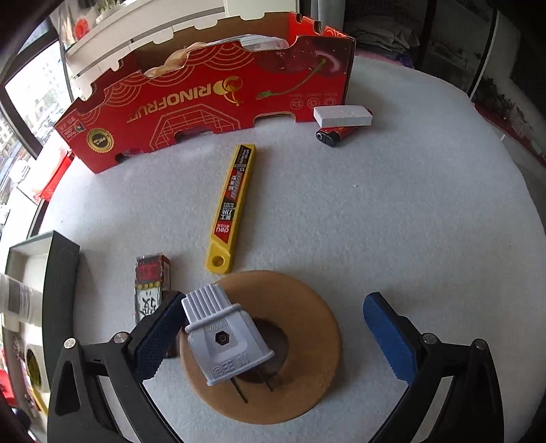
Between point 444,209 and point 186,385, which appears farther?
point 444,209

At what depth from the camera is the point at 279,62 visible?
11.9 centimetres

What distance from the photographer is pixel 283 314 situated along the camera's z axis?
0.095 metres

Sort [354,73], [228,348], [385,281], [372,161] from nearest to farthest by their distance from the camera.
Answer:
[228,348], [385,281], [372,161], [354,73]

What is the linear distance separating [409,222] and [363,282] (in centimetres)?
5.9

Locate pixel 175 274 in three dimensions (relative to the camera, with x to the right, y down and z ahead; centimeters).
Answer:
(-6.4, 2.7, 12.3)

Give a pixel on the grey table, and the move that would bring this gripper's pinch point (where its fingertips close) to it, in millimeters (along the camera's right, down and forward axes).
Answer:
[392, 211], offset (83, -52, 4)

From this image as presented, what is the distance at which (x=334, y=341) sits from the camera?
0.291ft

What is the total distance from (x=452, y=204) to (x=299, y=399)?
0.185 metres

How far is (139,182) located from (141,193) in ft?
0.051

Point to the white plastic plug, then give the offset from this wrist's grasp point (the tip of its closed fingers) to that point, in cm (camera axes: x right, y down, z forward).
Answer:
(224, 337), offset (-2.2, 0.7, -5.1)

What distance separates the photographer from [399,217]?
13.1 cm

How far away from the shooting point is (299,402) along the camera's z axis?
0.076 metres

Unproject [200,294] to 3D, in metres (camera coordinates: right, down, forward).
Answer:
(-0.034, 0.028, 0.089)

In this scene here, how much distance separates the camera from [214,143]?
0.566 feet

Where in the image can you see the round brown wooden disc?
(304, 317)

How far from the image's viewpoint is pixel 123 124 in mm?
135

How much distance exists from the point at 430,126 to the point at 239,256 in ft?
0.857

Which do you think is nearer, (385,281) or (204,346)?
(204,346)

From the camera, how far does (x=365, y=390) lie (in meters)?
0.087
